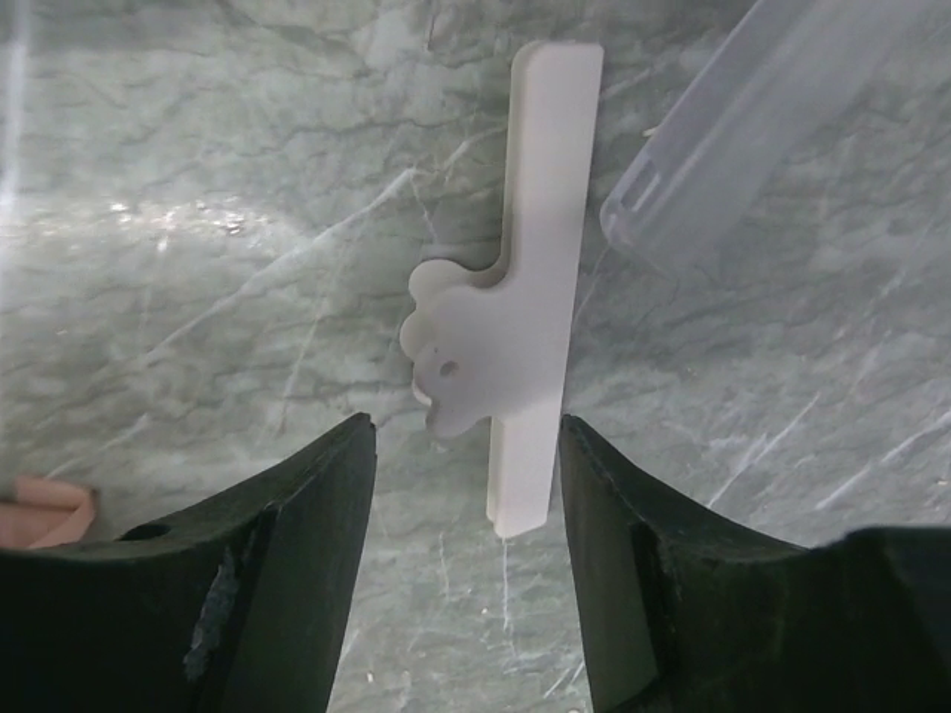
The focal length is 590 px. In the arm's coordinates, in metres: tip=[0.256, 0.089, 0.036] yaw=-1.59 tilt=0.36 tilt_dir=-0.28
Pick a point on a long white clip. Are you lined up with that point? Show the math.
Long white clip: at (486, 334)
Spot straight below the gripper: (463, 404)
Offset right in the picture: about 0.007 m
Offset up in the picture: about 0.018 m
Picture right, in the arm's axes = (cos(yaw), sin(yaw)) = (cos(-1.59), sin(-1.59)) = (-0.019, -1.000)
Picture up, in the arm's axes = (-sin(yaw), cos(yaw)) = (1.000, -0.019)
Move = offset right * picture right + offset up * picture up = 0.007 * (-0.019, -1.000) + 0.018 * (1.000, -0.019) = (0.018, -0.007) m
Goal = tip + move = (0.256, 0.089) + (0.018, -0.007) = (0.274, 0.082) m
Length of the move = sqrt(0.018^2 + (-0.007)^2) = 0.019 m
Lined up (within 0.02 m)? 0.019 < 0.02, so yes
